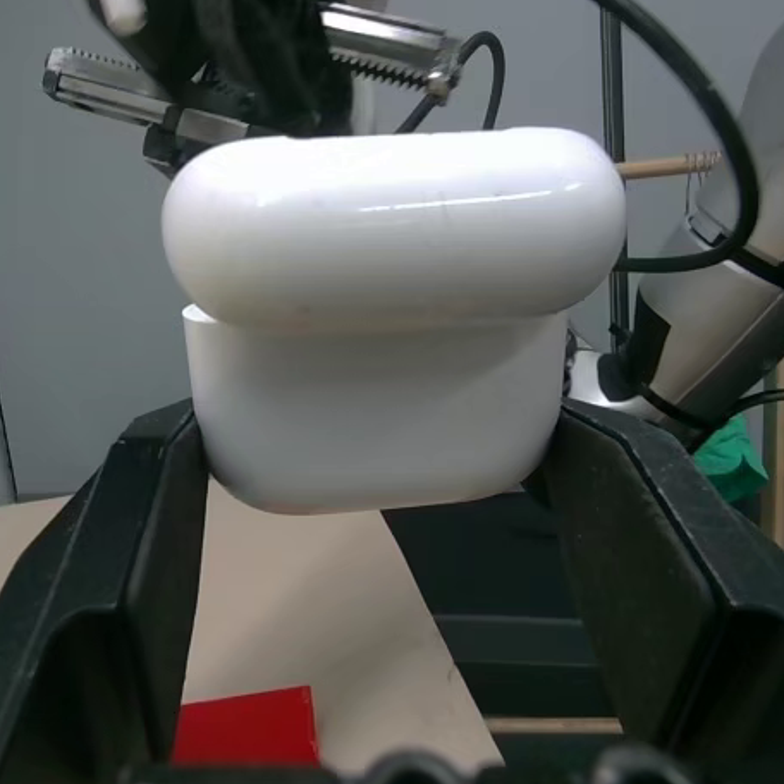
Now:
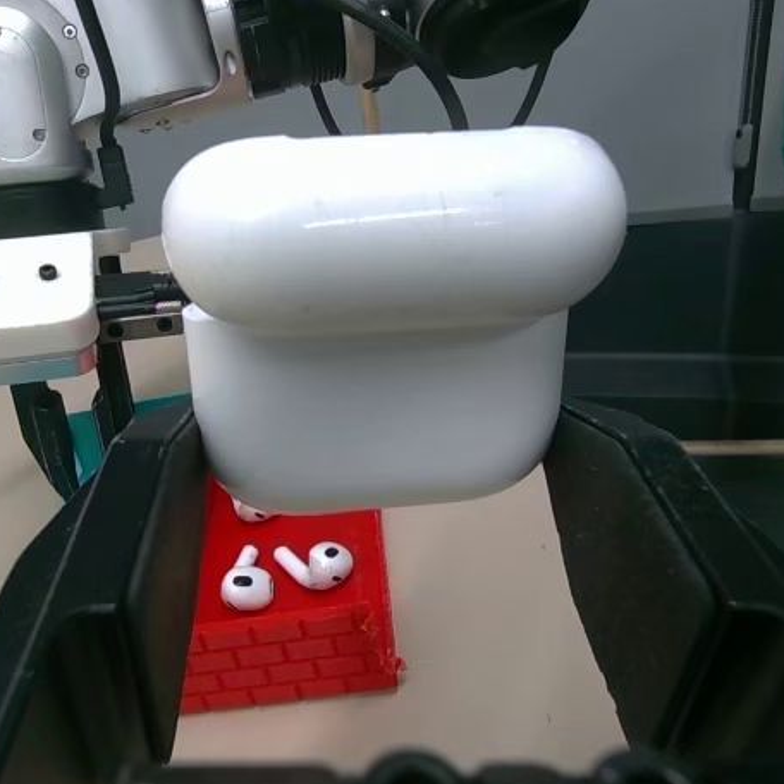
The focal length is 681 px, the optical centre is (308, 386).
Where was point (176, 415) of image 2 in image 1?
on the gripper
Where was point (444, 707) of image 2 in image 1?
out of view
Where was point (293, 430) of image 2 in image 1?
moved
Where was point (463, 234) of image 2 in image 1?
moved
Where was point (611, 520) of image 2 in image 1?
on the gripper
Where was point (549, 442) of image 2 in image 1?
on the gripper
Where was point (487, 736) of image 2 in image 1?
out of view
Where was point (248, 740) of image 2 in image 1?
out of view
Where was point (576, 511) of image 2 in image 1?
on the gripper
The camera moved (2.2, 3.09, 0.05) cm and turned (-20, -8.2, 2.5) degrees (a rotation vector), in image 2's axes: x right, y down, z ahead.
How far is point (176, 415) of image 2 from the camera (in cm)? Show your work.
Same point in image 1: it moves with the camera, so can't triangulate
Depth ≈ 9.0 cm
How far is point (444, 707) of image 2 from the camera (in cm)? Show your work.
Same point in image 1: out of view, so can't triangulate
Depth ≈ 18.6 cm
